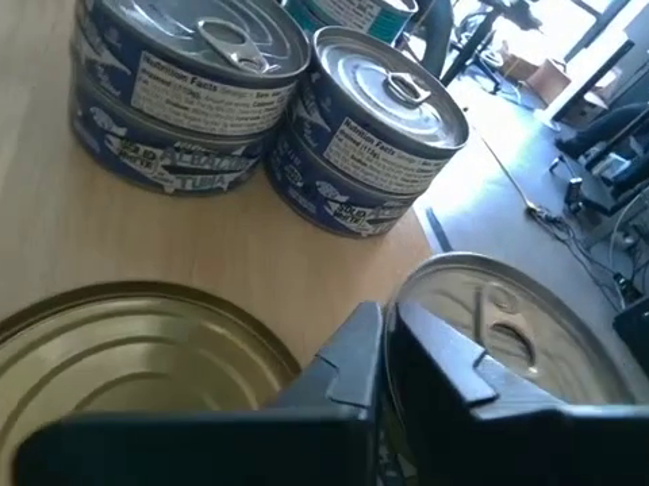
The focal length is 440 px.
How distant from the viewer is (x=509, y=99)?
402.4cm

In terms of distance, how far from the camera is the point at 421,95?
0.22 metres

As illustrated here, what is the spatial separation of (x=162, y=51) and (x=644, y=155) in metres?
3.66

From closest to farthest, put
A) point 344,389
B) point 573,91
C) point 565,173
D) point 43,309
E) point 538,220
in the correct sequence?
point 344,389
point 43,309
point 538,220
point 565,173
point 573,91

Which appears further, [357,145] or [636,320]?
[636,320]

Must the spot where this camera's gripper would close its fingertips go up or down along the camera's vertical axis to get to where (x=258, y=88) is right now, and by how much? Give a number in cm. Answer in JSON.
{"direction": "up", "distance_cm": 7.5}

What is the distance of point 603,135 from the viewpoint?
331.3 cm

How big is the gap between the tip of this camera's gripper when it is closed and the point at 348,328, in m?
0.03

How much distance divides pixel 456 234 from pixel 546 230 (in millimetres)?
916

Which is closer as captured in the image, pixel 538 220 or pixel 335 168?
pixel 335 168

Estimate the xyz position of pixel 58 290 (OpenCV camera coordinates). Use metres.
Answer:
(-0.085, 0.015, 0.145)

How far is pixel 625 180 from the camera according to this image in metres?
3.05

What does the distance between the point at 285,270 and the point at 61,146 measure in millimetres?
103

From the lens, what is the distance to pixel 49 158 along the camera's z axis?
0.17m

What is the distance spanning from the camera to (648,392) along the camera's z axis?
6.989ft

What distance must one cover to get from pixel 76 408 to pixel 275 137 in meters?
0.14

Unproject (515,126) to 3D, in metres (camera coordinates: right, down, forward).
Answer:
(1.655, -1.010, 3.686)

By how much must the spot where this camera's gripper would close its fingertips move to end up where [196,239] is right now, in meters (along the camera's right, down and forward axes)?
(-0.069, -0.020, 0.073)

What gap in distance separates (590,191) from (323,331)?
3579 millimetres

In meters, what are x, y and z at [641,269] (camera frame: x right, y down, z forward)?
(2.054, 0.171, 2.697)

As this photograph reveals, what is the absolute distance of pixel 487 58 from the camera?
3.77m

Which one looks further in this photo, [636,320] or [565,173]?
[565,173]

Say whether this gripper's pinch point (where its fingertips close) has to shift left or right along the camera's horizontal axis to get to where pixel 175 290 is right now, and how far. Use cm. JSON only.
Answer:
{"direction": "left", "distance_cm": 7.0}

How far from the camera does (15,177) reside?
0.538 ft

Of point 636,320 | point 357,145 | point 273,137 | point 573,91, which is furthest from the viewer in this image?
point 573,91

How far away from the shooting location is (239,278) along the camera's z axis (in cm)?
17.9
